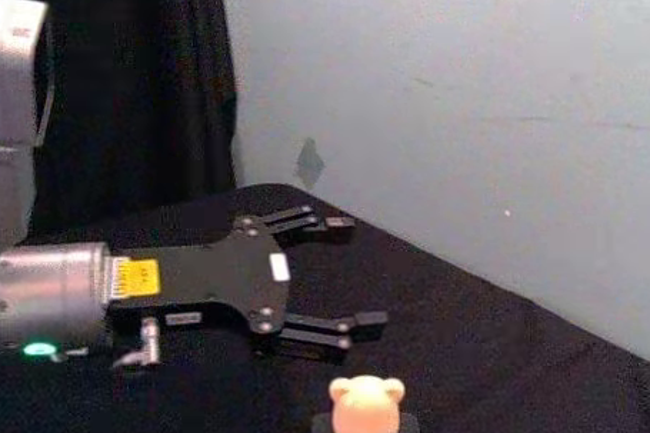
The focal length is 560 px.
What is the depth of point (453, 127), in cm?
55.3
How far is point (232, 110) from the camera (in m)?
0.908
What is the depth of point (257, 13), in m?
0.778
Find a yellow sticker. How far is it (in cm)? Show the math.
Pixel: (139, 276)
Edge pixels: (117, 279), (159, 276)
Span in the image = sqrt((159 - 117)**2 + (279 - 276)**2) = 42 px
Actual span ~ 2.2 cm
Depth = focal length * actual span / span in the image = 560 * 2.2 / 42 = 29.3 cm
